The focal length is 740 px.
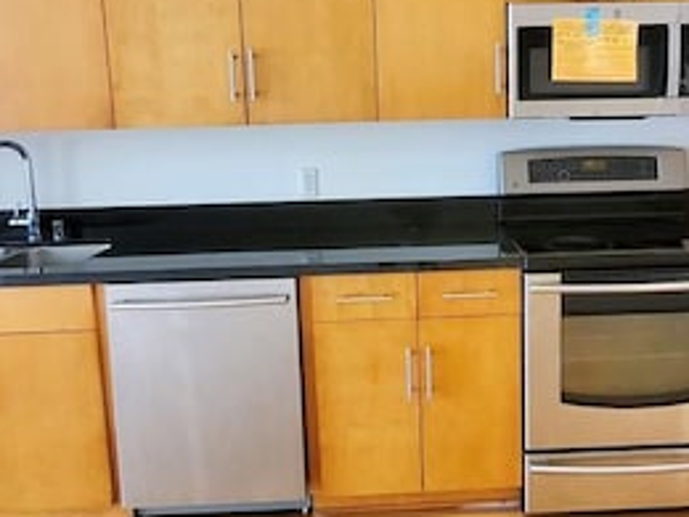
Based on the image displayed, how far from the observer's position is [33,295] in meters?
2.44

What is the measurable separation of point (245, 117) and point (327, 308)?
0.69 m

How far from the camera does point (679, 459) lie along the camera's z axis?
7.71ft

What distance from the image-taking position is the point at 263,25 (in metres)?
2.41

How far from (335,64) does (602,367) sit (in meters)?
1.31

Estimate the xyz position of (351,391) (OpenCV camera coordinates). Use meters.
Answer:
(0.04, 0.41, 2.45)

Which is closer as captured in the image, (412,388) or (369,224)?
(412,388)

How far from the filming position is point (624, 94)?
232 centimetres

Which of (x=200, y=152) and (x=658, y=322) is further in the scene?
(x=200, y=152)

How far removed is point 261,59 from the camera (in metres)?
2.44

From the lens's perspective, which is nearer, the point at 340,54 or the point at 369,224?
the point at 340,54

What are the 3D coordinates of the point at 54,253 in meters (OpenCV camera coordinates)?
(-1.04, -0.04, 2.89)

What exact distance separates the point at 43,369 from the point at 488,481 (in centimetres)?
145

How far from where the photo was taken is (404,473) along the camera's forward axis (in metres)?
2.50

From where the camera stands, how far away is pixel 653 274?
222cm

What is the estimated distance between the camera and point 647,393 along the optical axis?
2330mm

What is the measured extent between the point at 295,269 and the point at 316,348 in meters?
0.27

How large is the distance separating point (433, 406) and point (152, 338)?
906 mm

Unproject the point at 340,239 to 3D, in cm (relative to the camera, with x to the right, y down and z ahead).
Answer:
(0, -8, 273)

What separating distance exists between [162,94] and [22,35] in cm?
47

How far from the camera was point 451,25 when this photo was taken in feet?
7.72
